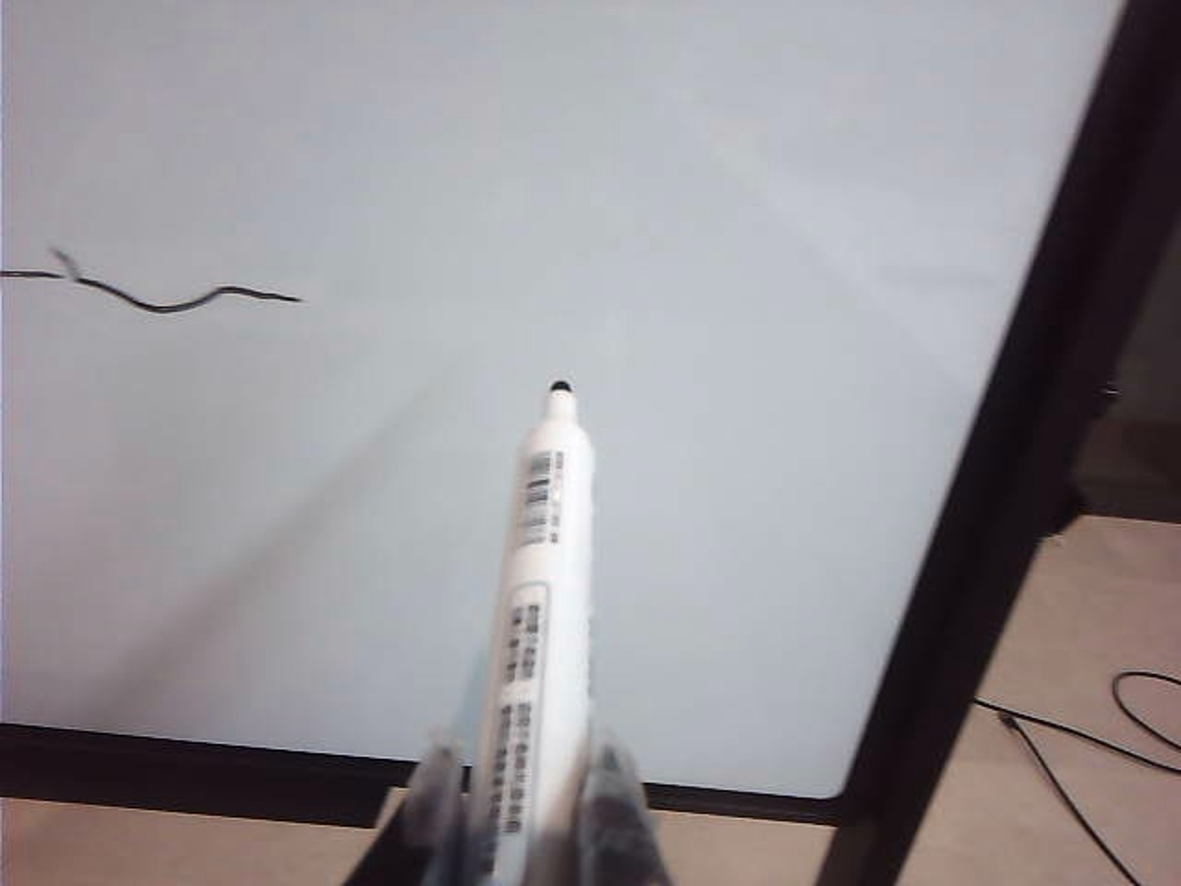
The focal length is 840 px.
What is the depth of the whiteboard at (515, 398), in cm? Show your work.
Actual span ≈ 36.9 cm
Edges: (17, 398), (978, 398)
Apparent span = 978 - 17 = 961 px
Depth = focal length × actual span / apparent span = 840 × 36.9 / 961 = 32.3 cm
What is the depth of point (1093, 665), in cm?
177.3
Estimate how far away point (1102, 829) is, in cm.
136.7
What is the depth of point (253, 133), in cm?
28.3
